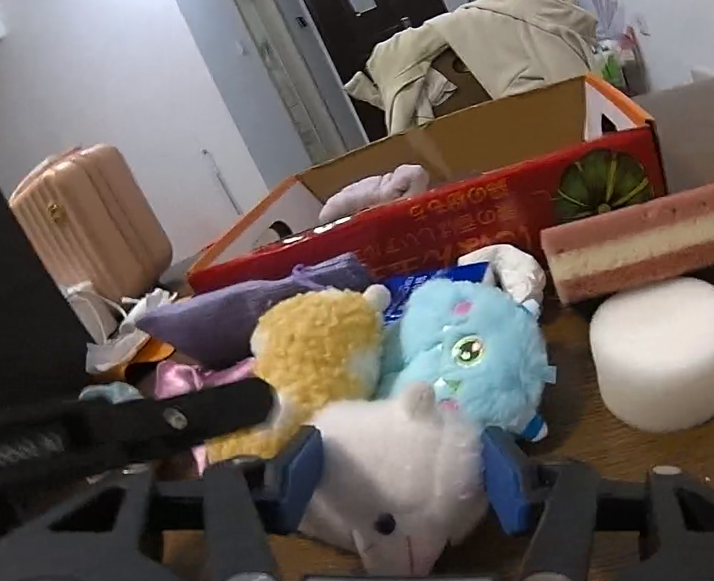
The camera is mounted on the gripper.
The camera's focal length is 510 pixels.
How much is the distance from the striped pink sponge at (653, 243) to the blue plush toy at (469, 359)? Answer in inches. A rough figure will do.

~4 inches

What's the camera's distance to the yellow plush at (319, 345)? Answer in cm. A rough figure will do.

I'd say 20 centimeters.

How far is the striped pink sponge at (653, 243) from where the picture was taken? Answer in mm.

Roughly 182 millimeters.

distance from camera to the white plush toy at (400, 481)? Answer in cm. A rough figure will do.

13 centimeters, roughly.

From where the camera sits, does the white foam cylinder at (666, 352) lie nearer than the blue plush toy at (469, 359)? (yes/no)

Yes.

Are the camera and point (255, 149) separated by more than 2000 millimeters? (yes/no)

Yes.

